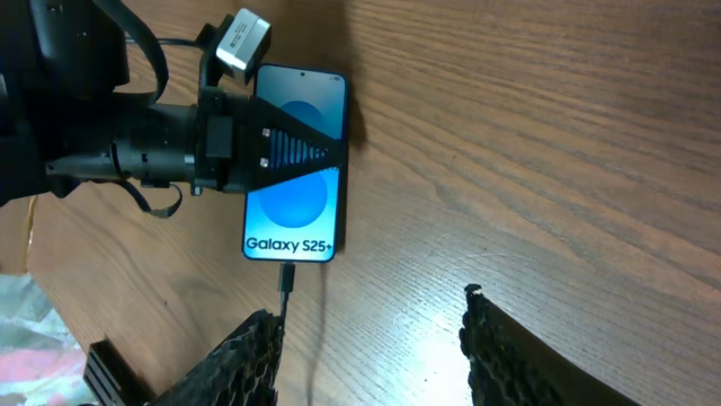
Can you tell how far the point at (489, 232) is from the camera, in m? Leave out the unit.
0.245

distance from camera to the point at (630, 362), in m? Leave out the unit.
0.203

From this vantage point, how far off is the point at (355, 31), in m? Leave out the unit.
0.306

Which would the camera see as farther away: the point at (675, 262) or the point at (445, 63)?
point at (445, 63)

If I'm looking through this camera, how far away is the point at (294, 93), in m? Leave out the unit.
0.296

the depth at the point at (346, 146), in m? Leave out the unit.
0.303

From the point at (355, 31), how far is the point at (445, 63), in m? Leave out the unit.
0.090

